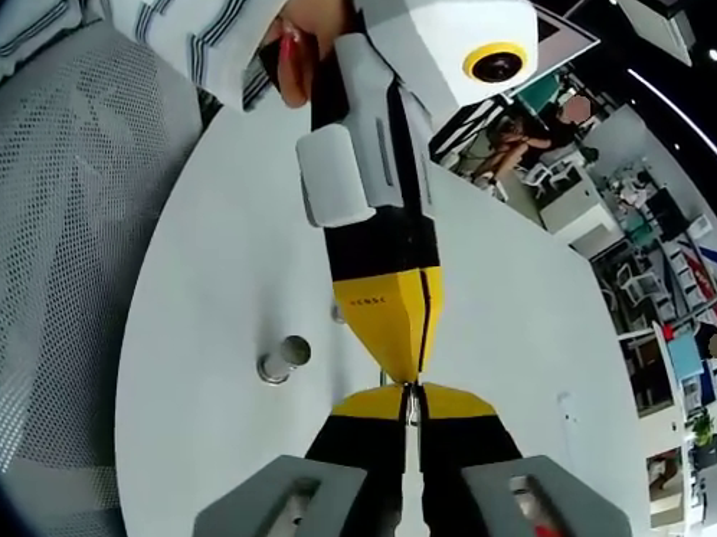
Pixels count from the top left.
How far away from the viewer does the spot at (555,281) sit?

approx. 59.5 cm

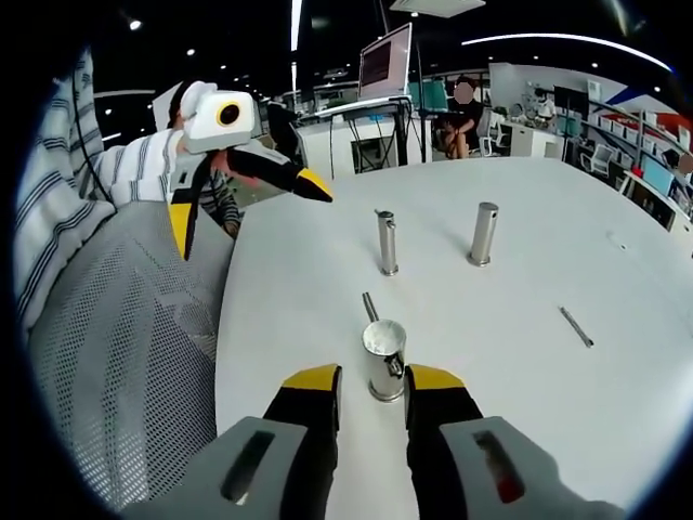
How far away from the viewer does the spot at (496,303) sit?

approx. 17.7 cm

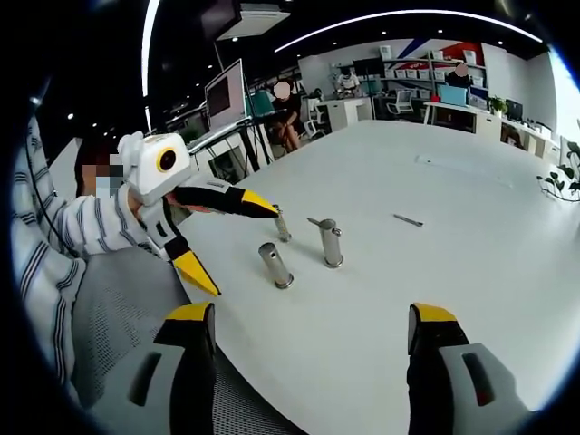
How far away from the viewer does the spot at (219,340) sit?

approx. 18.4 cm

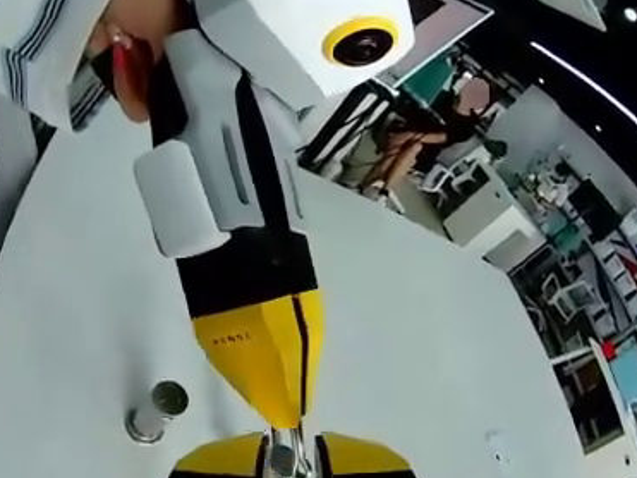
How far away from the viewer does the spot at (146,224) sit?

approx. 30.4 cm

